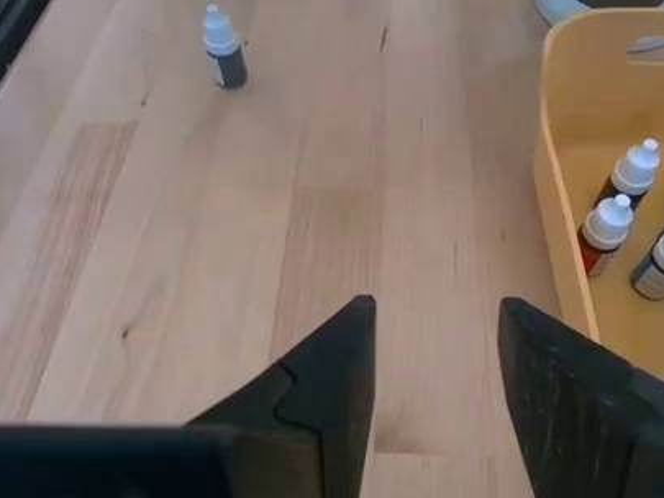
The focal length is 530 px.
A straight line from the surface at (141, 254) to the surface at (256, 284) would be two inches long.
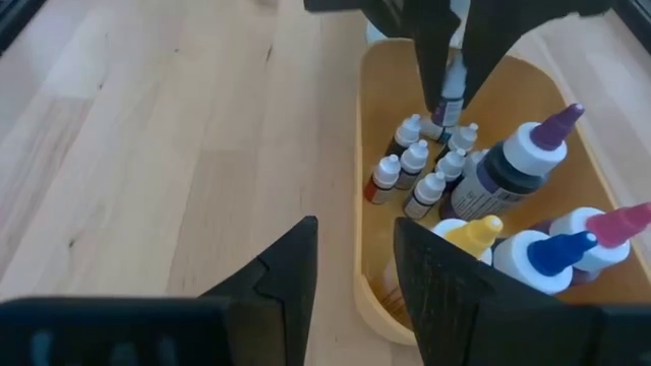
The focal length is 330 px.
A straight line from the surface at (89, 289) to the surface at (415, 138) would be nine inches long.
